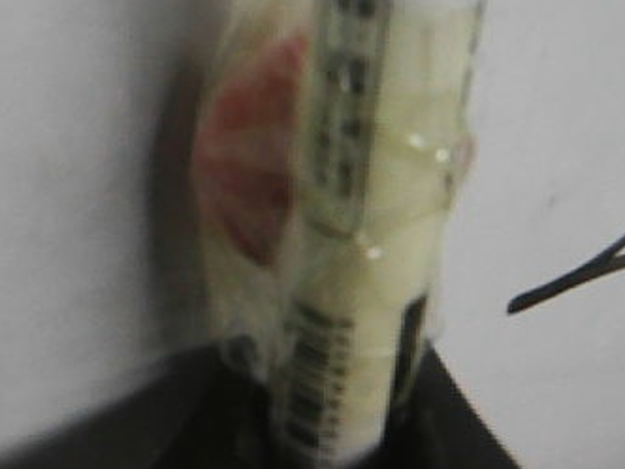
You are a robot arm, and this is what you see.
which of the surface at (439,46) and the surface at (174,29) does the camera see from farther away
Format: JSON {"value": "surface at (174,29)"}
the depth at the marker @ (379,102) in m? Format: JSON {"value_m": 0.079}
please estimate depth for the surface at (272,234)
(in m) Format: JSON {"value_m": 0.106}
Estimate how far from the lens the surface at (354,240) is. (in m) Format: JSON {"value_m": 0.087}
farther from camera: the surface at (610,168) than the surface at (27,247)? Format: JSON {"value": true}
